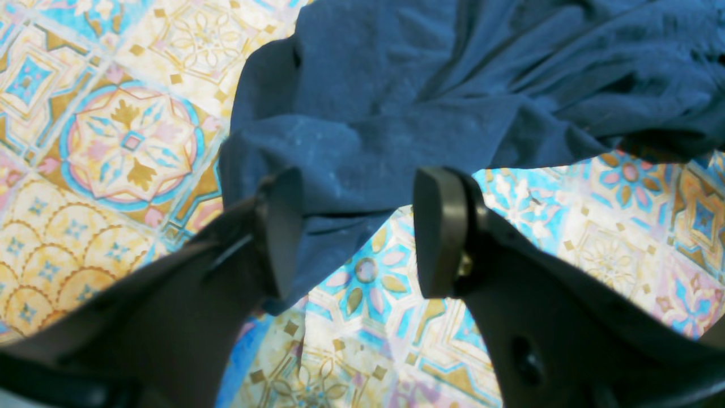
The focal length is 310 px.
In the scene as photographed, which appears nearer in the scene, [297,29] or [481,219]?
[481,219]

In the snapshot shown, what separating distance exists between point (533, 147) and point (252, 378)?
25.9 cm

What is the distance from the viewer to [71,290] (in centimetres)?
18.4

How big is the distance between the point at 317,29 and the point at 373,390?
24.4 cm

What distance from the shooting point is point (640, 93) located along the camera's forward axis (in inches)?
9.76

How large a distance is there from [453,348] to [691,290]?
0.220 m

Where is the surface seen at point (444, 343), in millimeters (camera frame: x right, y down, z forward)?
(53, 95, 214)

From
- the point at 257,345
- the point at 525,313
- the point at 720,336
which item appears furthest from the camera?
the point at 720,336

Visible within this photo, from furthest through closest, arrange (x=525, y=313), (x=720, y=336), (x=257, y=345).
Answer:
1. (x=720, y=336)
2. (x=257, y=345)
3. (x=525, y=313)

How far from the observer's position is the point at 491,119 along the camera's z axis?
21.4cm

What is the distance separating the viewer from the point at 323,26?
20.9 centimetres

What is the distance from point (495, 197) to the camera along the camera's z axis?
240 millimetres

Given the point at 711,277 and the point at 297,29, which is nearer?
the point at 297,29

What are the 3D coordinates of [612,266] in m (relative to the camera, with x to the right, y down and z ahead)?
(0.197, 0.047, 0.246)

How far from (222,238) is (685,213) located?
36.9cm

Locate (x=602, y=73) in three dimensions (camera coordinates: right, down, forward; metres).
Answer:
(0.192, -0.109, 0.250)

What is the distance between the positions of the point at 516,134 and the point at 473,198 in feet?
0.585

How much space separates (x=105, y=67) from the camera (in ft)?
0.693

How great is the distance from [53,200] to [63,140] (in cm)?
4.0

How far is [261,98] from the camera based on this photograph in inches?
8.43

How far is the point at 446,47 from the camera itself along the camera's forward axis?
0.233m

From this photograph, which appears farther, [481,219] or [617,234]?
[617,234]

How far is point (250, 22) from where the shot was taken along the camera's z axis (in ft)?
0.762
